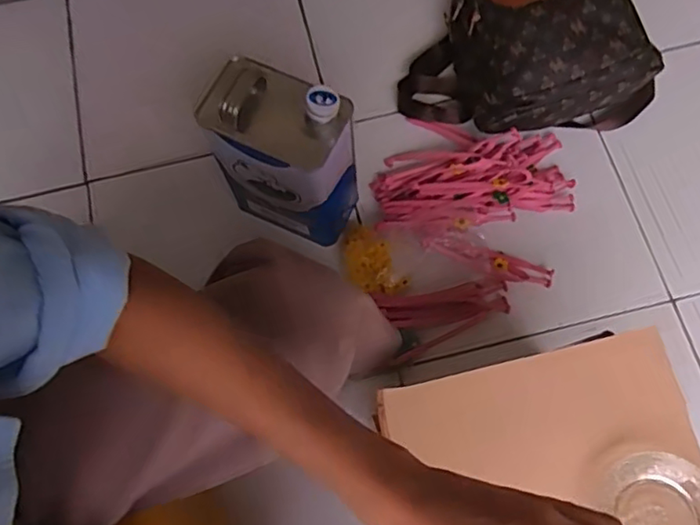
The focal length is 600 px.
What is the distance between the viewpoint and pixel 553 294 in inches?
33.01

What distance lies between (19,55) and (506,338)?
0.97m

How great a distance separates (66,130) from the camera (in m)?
1.19

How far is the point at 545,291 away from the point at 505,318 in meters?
0.07

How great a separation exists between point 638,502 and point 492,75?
0.58 m

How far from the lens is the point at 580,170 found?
2.920 feet

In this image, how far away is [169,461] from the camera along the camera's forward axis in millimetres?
463

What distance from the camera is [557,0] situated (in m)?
0.81

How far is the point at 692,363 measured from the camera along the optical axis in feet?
2.68

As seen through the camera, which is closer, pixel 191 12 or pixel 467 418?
pixel 467 418

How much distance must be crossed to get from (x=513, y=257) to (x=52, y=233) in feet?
2.17

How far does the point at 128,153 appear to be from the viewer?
1200mm

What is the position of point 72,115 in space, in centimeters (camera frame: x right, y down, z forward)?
(-54.2, -28.7, 117.5)

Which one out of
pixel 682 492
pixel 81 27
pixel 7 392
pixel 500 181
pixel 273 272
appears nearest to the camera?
pixel 7 392

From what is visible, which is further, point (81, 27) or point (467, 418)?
point (81, 27)

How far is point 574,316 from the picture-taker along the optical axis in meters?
0.83

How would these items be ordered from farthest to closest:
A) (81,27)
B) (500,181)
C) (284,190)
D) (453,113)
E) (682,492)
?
(81,27) > (453,113) > (500,181) > (284,190) > (682,492)

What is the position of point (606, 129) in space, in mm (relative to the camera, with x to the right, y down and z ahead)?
(385, -200, 904)

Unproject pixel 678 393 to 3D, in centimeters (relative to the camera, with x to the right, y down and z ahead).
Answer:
(29.8, 11.9, 54.5)

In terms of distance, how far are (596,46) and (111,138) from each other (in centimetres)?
89.8

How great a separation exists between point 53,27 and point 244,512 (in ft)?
2.90

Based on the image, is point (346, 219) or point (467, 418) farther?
point (346, 219)

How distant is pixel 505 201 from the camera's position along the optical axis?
2.767 ft
